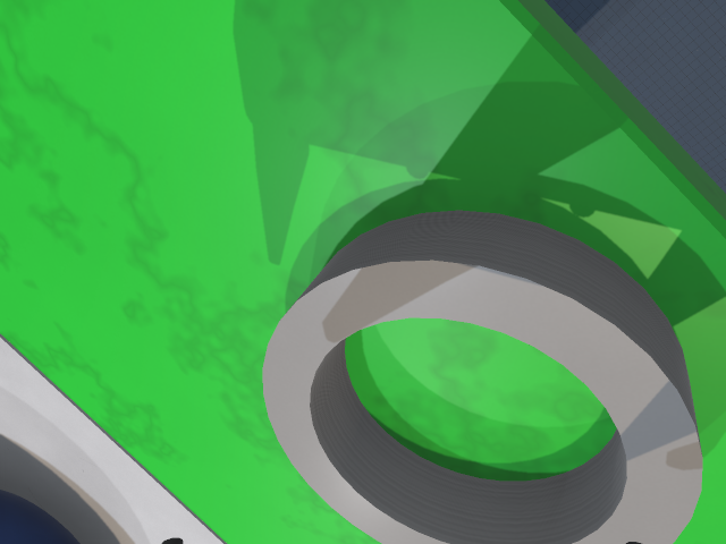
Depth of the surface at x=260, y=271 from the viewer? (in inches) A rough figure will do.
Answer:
approx. 6 in
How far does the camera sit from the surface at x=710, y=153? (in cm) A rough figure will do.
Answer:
approx. 80 cm
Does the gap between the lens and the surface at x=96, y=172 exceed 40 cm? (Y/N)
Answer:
N
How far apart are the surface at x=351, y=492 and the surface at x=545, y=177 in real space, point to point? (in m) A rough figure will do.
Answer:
approx. 0.10 m
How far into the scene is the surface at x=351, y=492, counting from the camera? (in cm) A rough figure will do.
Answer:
approx. 16 cm
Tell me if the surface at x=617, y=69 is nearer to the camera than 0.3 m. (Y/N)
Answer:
N
